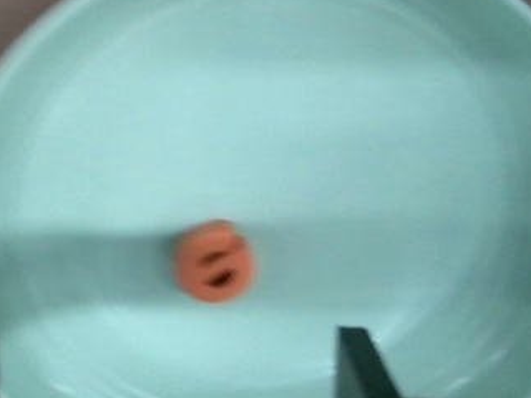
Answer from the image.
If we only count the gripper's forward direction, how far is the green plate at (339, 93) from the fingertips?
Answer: 3.6 centimeters
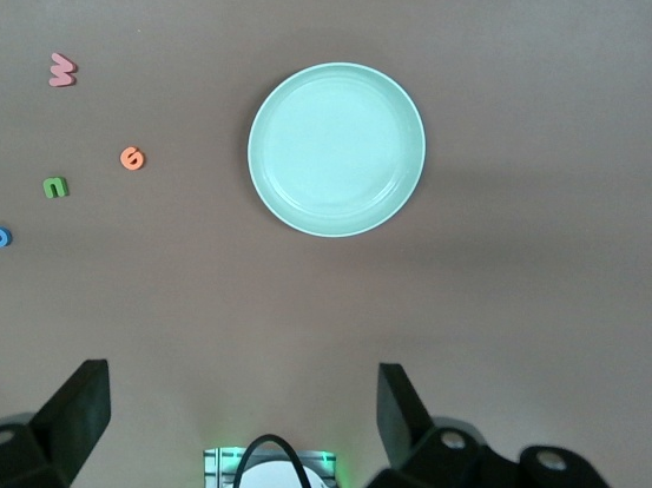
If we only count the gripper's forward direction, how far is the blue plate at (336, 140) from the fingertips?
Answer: 37.7 centimeters
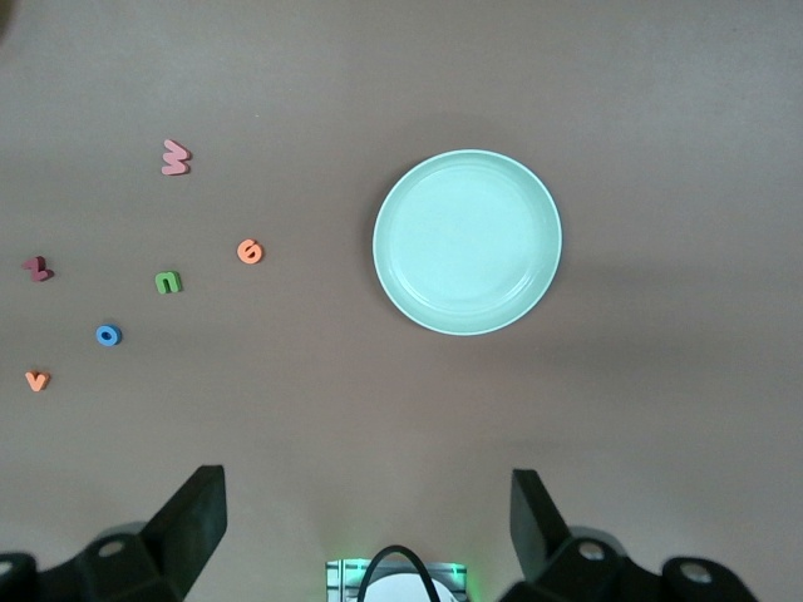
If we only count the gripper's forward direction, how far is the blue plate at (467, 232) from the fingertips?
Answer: 37.7 centimeters
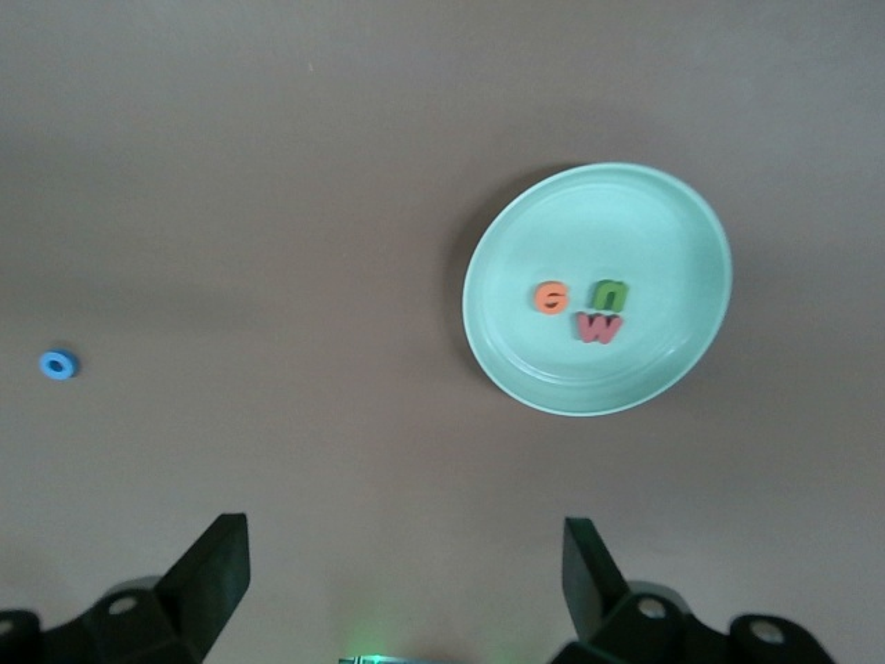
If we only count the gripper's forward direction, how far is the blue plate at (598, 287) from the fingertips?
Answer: 25.5 centimeters
